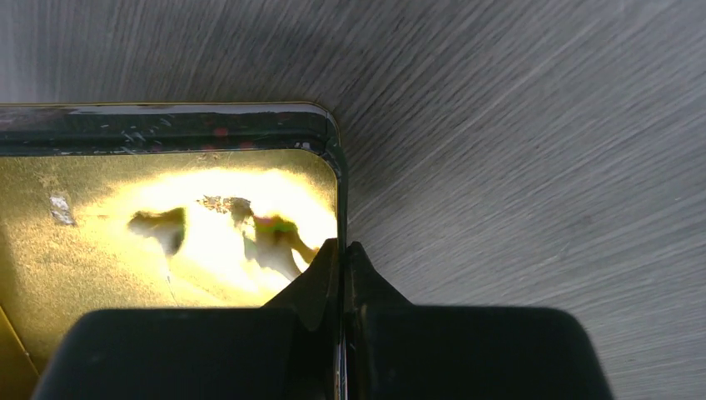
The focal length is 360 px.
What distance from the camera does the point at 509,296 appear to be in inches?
6.94

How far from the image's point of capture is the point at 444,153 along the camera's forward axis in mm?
142

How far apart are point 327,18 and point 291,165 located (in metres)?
0.055

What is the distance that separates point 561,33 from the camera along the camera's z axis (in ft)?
0.349

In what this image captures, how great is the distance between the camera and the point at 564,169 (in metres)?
0.130

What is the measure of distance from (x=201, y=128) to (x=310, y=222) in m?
0.062

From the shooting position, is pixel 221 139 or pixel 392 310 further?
pixel 221 139

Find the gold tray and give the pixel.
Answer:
[337,167]

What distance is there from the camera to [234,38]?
0.461 ft

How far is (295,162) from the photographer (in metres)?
0.145

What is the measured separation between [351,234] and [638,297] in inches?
5.10

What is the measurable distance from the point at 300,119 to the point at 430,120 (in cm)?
4.9

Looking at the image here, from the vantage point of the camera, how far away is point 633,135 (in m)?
0.116

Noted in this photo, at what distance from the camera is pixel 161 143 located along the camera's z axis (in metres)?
0.109

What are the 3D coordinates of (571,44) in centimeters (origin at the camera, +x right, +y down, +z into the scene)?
(6.7, -4.8, 10.7)

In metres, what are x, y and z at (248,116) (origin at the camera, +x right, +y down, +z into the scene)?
(-0.033, -0.029, 0.120)

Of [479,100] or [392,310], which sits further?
[479,100]

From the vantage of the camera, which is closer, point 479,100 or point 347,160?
point 479,100
